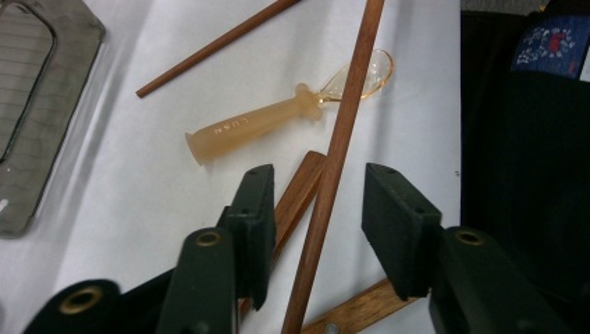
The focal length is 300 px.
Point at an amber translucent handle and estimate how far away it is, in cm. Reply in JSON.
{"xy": [224, 135], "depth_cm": 16.9}
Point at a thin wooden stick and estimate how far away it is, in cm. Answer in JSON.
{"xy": [164, 78], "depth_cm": 19.6}
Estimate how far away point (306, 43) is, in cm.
20.3
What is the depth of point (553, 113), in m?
0.214
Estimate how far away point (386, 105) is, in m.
0.189
